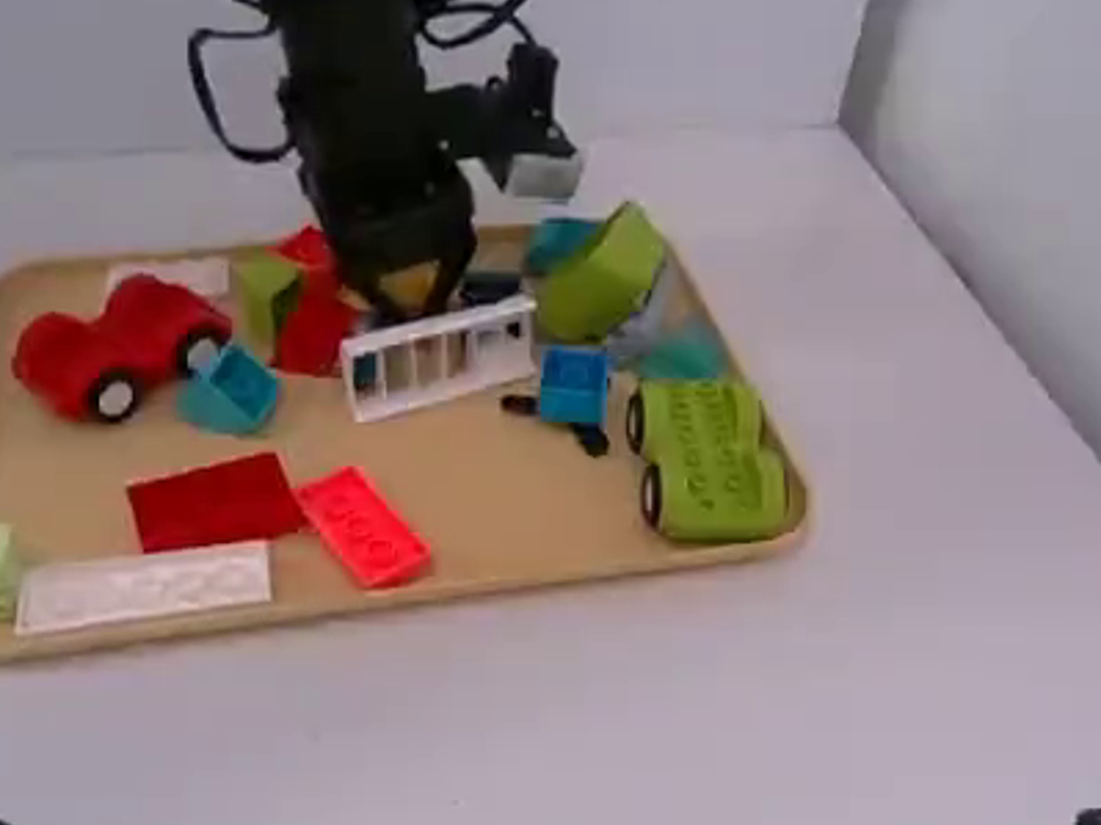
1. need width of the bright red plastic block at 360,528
30 millimeters
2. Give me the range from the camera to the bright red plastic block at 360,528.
460 millimeters
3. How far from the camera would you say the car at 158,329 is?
522 millimeters
